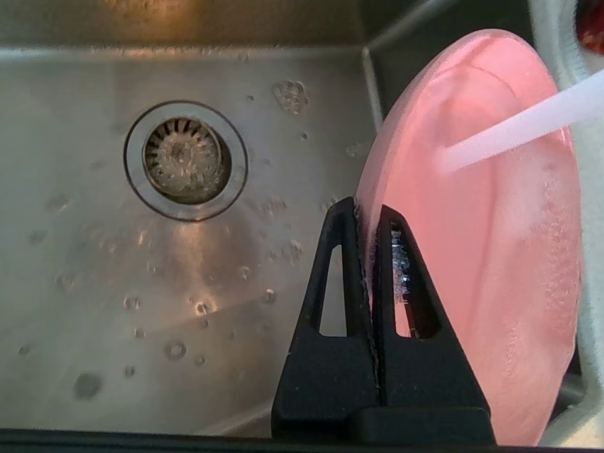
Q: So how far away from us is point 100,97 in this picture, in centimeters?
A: Looks like 35.4 centimeters.
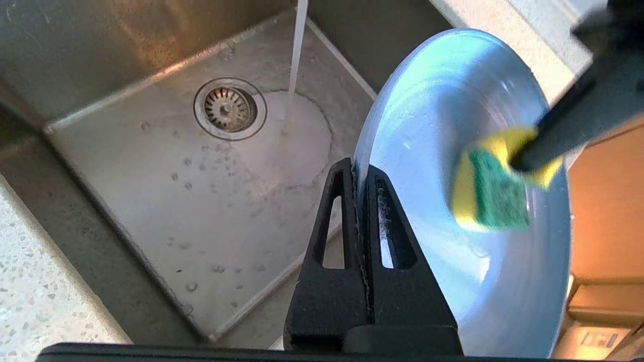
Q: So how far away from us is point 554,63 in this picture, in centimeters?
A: Looks like 45.6 centimeters.
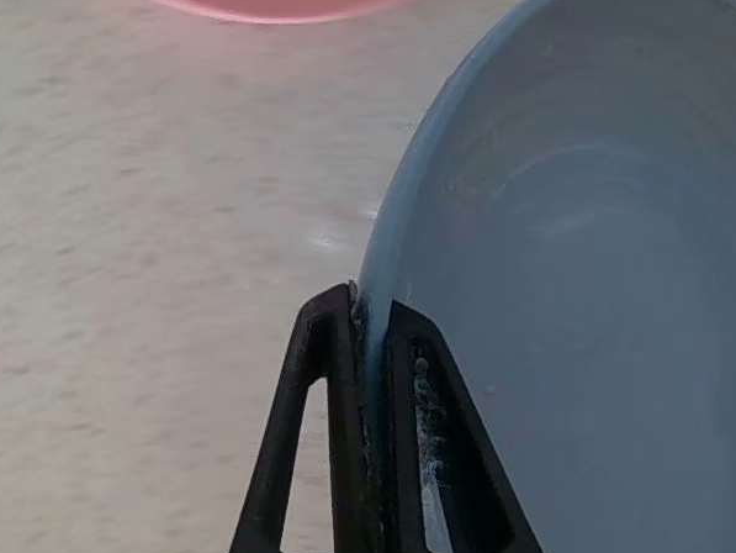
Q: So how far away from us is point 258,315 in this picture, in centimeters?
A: Looks like 28.4 centimeters.
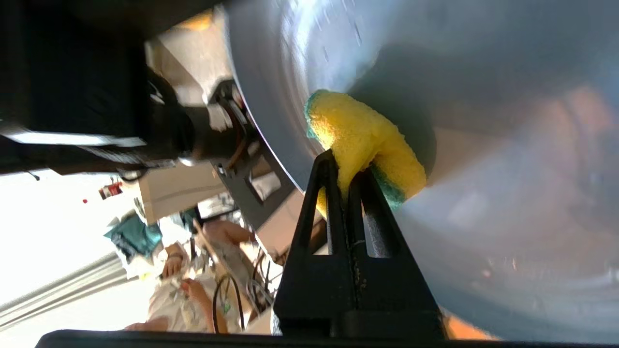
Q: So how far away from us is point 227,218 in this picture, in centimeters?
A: Looks like 225.7 centimeters.
